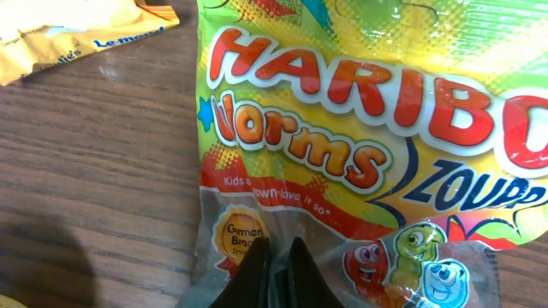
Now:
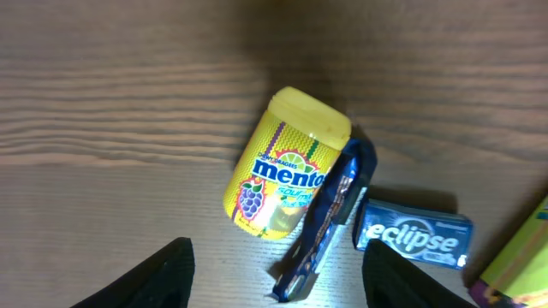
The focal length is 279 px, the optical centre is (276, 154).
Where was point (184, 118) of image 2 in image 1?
out of view
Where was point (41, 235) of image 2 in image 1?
out of view
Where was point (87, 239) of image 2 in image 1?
out of view
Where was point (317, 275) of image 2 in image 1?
out of view
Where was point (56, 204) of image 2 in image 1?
out of view
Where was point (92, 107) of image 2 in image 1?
out of view
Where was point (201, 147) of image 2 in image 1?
out of view
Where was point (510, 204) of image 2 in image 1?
out of view
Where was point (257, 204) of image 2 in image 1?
out of view
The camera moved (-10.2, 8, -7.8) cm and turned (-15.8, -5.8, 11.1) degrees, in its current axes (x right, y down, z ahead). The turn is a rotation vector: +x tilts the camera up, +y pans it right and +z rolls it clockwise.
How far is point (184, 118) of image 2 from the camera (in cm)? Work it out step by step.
Same point in image 1: out of view, so can't triangulate
Depth by eye ≈ 22.8 cm
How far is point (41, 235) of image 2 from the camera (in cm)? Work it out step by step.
Same point in image 1: out of view, so can't triangulate
Depth by eye ≈ 26.3 cm
